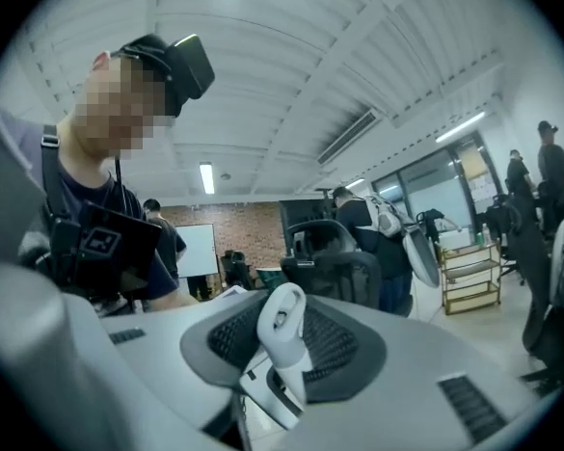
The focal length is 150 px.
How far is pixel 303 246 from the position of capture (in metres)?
0.580

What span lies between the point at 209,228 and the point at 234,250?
119.4cm

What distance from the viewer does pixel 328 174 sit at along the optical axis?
3.314 m

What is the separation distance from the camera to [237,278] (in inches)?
118.80

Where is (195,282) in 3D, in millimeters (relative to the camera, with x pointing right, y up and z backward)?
(-1801, -1209, -2703)

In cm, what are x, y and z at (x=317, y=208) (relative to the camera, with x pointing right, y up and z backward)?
(47.6, 22.4, -189.4)

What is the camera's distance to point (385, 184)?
147.26 inches

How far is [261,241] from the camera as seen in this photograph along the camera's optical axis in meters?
3.851

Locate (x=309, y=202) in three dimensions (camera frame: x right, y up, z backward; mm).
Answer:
(373, 301, -1897)

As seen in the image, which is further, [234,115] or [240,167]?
[240,167]

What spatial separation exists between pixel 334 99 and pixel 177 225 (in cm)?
398.2

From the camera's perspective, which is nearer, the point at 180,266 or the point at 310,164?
the point at 180,266

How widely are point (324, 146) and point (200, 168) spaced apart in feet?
7.730

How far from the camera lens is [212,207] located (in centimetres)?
351.2

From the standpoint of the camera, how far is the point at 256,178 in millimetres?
3268

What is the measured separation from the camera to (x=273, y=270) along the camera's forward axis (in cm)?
335.3

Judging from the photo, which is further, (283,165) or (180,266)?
(283,165)

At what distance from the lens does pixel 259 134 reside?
6.836ft

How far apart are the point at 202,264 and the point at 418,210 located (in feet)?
17.029

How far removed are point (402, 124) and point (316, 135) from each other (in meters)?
1.569

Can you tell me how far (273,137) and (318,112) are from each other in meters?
0.843

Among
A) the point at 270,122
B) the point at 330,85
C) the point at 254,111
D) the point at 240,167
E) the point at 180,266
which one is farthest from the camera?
the point at 240,167

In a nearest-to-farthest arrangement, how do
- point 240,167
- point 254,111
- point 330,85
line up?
point 330,85, point 254,111, point 240,167
